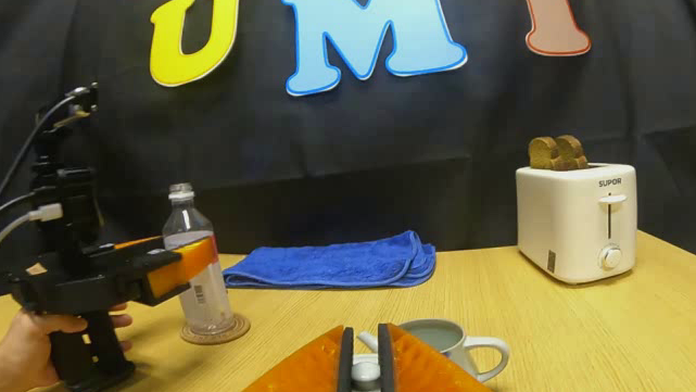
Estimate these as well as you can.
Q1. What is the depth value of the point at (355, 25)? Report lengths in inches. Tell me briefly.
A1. Looking through the camera, the point at (355, 25) is about 23.7 inches away.

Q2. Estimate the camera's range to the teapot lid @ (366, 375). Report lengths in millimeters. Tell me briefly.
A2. The range from the camera to the teapot lid @ (366, 375) is 104 millimeters.

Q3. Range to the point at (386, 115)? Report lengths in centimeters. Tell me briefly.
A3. Relative to the camera, the point at (386, 115) sits at a depth of 61.0 centimeters.

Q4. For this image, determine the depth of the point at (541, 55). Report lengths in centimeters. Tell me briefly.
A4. The point at (541, 55) has a depth from the camera of 53.6 centimeters.

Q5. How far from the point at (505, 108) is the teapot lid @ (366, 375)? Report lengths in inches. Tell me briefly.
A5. distance from the teapot lid @ (366, 375) to the point at (505, 108) is roughly 23.3 inches

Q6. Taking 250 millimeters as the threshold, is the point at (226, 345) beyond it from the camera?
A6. yes

